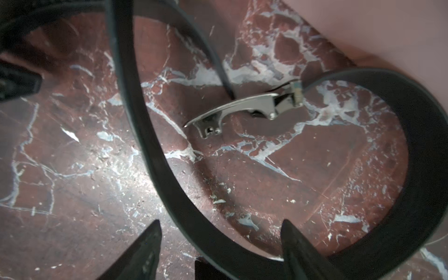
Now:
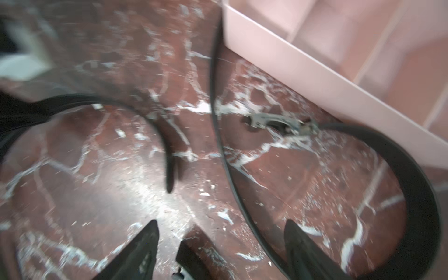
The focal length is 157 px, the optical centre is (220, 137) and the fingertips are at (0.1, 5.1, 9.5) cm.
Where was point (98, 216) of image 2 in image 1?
[71, 254]
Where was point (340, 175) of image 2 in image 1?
[390, 150]
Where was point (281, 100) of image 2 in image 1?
[322, 53]
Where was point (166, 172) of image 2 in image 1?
[156, 186]
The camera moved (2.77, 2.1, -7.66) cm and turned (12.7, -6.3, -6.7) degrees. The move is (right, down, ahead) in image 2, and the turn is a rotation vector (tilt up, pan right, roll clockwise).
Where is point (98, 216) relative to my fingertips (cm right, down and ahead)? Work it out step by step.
Same point in image 1: (71, 254)
Lens distortion: small
With the camera's turn undone = (71, 254) rotated by (-12.7, 6.3, 6.7) degrees = (61, 281)
Shift in y = 281 − 216 = 65 px
Pixels from centre = 281 − 137 = 144 px
Depth = (focal length × move down − pixels from centre × move ahead) ÷ shift = (157 × 2.1 − 144 × (-7.66)) ÷ 65 = (329.7 − (-1103.04)) ÷ 65 = 1432.74 ÷ 65 = 22.0 cm
Right of the camera ≈ -17.1 cm
Down from the camera ≈ 10.4 cm
From the fingertips = (right, down, depth) − fingertips = (-17.1, 10.4, 22.0) − (0.1, 5.1, 9.5) = (-17.2, 5.3, 12.5) cm
Is that point where the fingertips would close? no
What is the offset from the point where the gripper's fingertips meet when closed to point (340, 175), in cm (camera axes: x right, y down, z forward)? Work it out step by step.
Same point in image 1: (390, 150)
Lens distortion: small
With the camera's turn undone = (390, 150) rotated by (-12.7, 6.3, 6.7) degrees = (441, 217)
Shift in x = 441 − 340 = 101 px
Pixels from centre = 441 − 220 = 221 px
Depth = (focal length × move right − pixels from centre × move ahead) ÷ shift = (157 × 2.77 − 221 × (-7.66)) ÷ 101 = (434.89 − (-1692.86)) ÷ 101 = 2127.75 ÷ 101 = 21.1 cm
Right of the camera ≈ 16.3 cm
Down from the camera ≈ 4.7 cm
From the fingertips = (right, down, depth) − fingertips = (16.3, 4.7, 21.1) − (0.1, 5.1, 9.5) = (16.2, -0.4, 11.6) cm
Is that point where the fingertips would close? no
